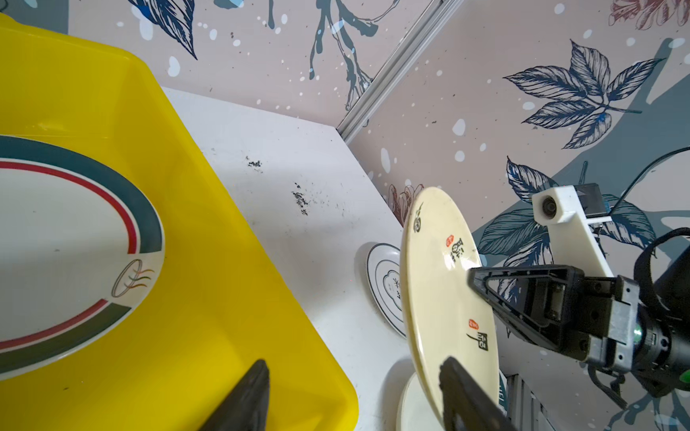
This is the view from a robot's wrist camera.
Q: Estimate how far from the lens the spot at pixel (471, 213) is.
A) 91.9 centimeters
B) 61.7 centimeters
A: B
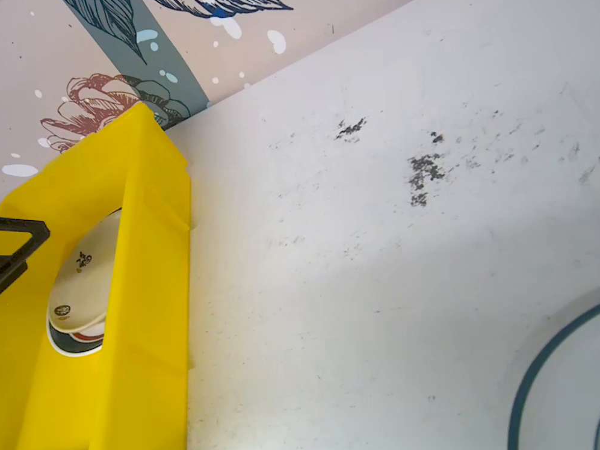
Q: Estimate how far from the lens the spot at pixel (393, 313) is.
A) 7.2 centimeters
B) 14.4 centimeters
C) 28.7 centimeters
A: C
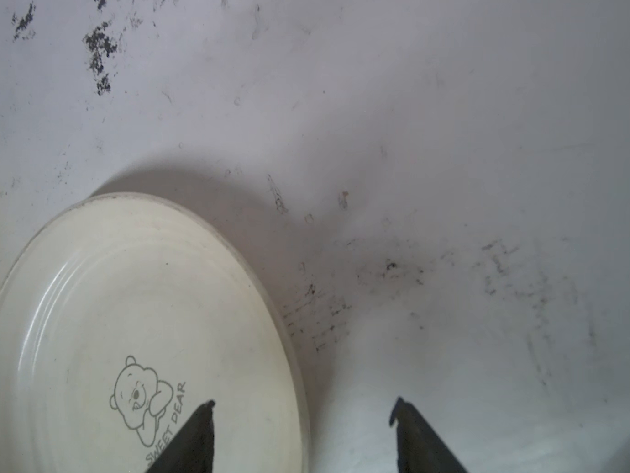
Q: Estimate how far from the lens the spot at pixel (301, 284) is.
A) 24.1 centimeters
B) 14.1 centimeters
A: B
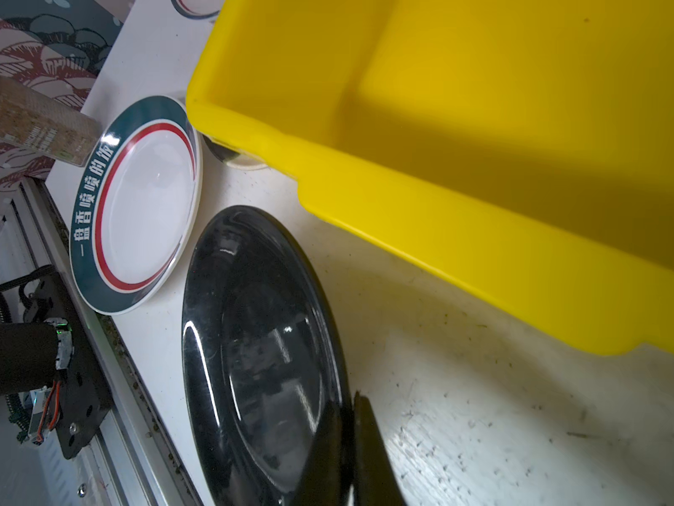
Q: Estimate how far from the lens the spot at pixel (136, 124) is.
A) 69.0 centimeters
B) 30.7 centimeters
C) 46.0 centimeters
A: B
